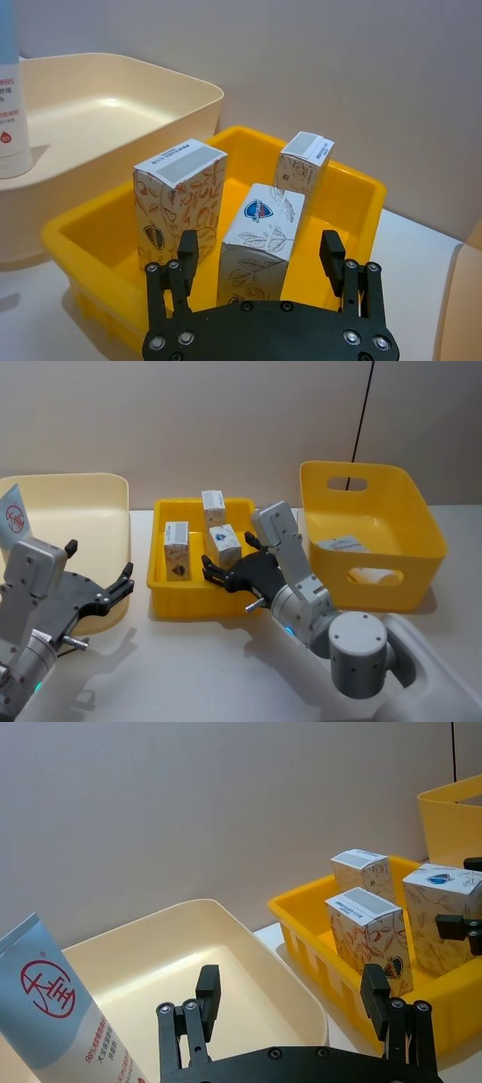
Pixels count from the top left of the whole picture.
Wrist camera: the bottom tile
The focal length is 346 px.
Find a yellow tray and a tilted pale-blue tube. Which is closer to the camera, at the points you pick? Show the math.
Yellow tray: at (456, 1006), depth: about 23.2 cm
Tilted pale-blue tube: at (53, 1015), depth: about 19.1 cm
Comparison: 19.1 < 23.2
Answer: tilted pale-blue tube
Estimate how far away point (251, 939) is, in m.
0.33
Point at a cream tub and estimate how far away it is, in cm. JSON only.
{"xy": [176, 919], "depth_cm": 45.7}
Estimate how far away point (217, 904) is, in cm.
42.7
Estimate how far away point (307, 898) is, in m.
0.42
